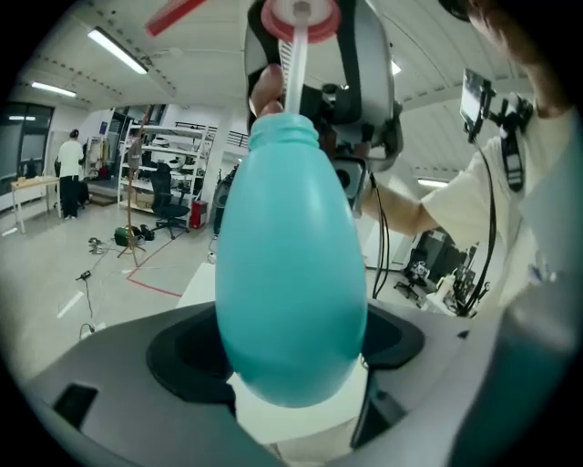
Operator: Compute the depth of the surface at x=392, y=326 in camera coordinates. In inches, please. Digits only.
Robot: 4.6
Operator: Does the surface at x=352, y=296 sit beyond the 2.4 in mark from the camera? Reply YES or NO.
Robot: YES
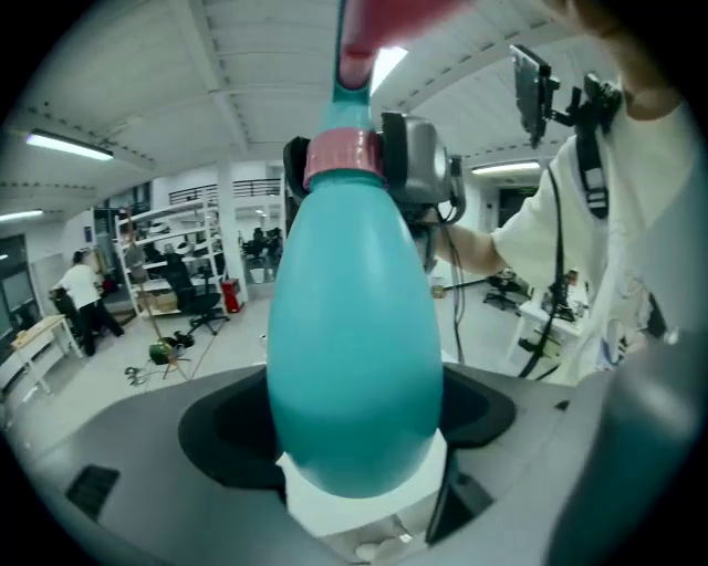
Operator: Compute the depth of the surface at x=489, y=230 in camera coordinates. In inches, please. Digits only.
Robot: 151.4
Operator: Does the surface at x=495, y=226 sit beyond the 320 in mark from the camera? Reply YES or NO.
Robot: NO
